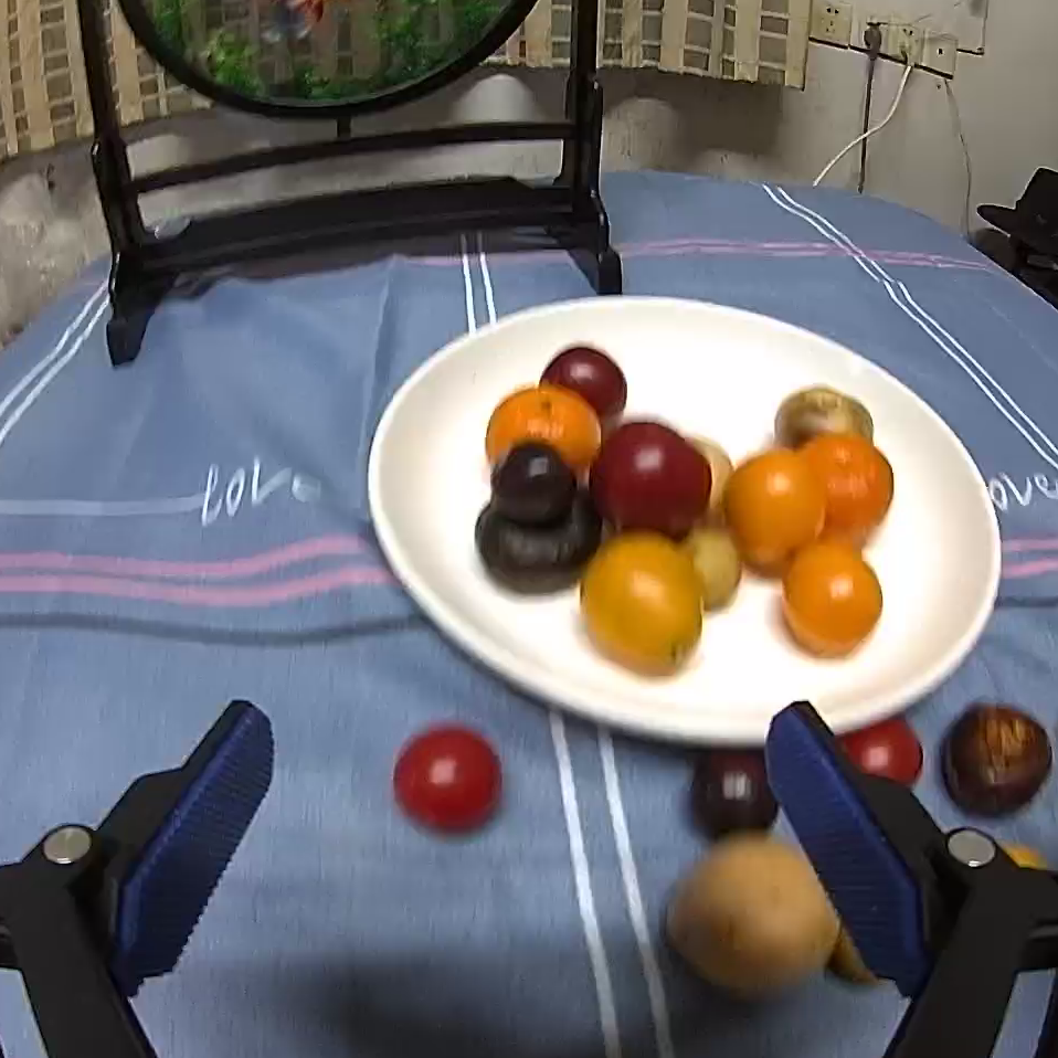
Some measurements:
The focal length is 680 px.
true width of the dark red apple at 648,474 ... 0.041 m
the dark red apple at 648,474 compared to the white plate at 704,369, nearer ... The dark red apple
